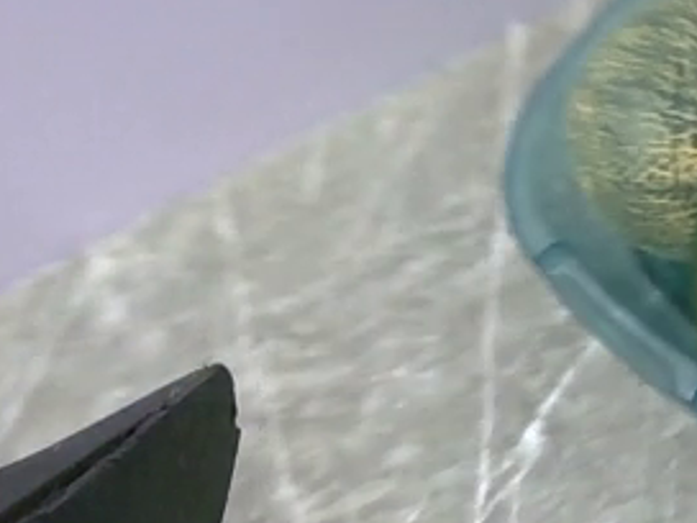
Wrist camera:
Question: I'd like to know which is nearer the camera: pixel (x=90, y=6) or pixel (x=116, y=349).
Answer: Pixel (x=90, y=6).

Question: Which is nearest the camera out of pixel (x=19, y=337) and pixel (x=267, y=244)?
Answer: Pixel (x=267, y=244).

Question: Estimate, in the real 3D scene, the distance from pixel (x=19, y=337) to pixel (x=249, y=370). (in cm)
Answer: Approximately 24.2cm.

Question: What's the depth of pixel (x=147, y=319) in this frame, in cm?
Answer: Approximately 71.7cm.

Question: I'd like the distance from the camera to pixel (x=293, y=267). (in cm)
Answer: Approximately 65.5cm.

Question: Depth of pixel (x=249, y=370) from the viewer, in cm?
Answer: Approximately 63.7cm.

